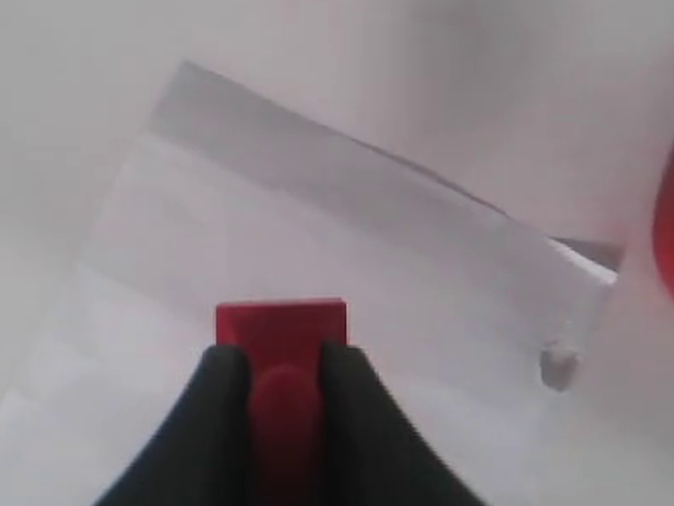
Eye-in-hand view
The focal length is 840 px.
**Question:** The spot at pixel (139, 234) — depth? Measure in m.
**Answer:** 0.19 m

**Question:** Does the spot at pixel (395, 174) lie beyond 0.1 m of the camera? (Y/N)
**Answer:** Y

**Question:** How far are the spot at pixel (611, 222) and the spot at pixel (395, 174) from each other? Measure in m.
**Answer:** 0.05 m

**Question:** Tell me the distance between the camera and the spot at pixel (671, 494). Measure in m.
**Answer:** 0.20 m

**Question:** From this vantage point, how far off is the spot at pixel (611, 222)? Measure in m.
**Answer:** 0.20 m

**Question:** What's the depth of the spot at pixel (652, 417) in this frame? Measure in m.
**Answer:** 0.20 m

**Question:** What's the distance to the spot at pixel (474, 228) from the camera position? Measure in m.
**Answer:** 0.20 m

